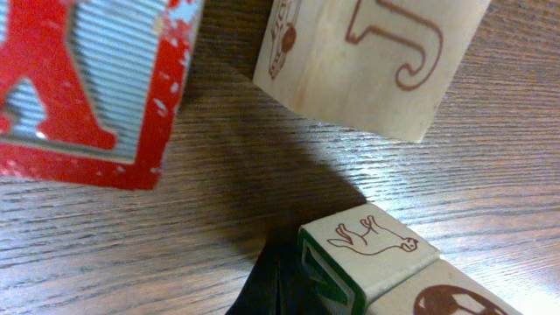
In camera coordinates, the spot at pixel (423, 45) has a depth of 5 cm.
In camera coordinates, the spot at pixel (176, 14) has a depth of 3 cm.
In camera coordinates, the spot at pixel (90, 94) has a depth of 3 cm.
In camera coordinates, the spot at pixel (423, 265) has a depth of 8 cm.
